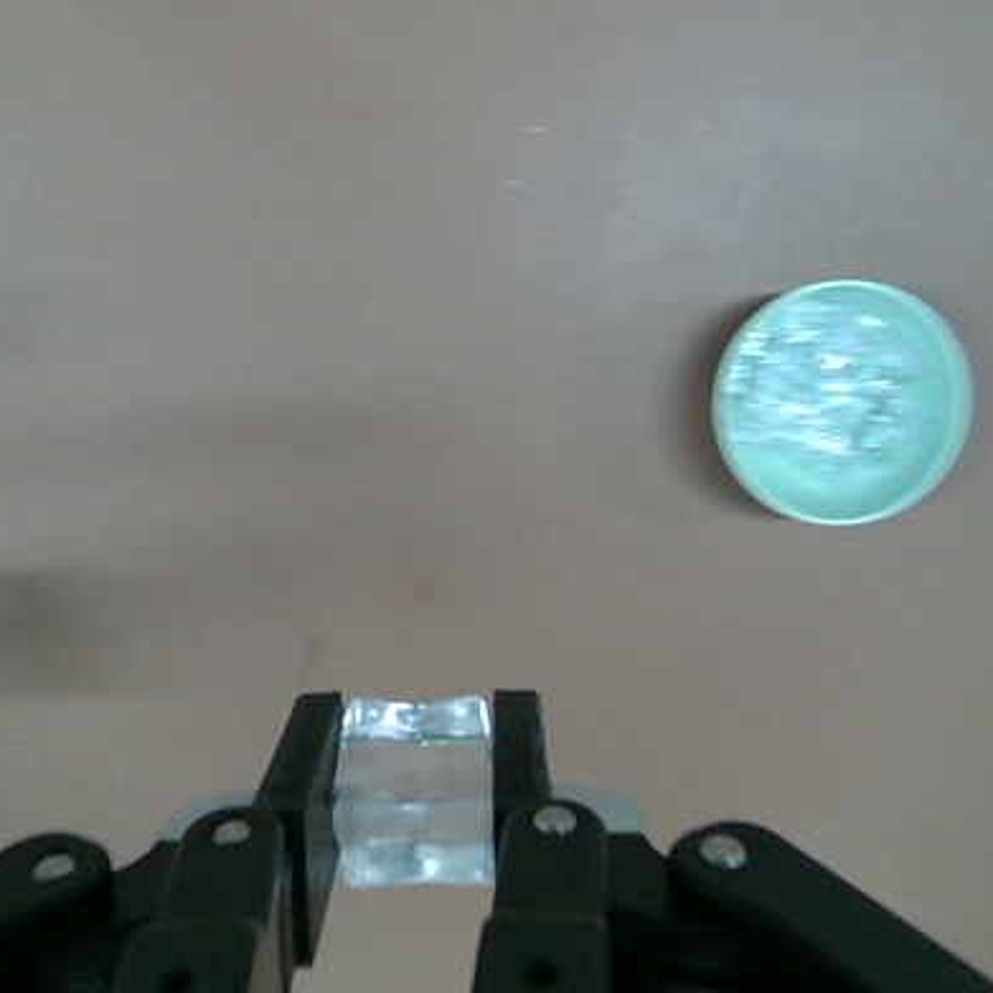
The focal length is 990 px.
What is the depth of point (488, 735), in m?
0.143
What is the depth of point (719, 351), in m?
0.585
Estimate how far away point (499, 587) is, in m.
0.603
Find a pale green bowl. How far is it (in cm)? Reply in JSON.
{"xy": [839, 486], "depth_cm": 56.4}
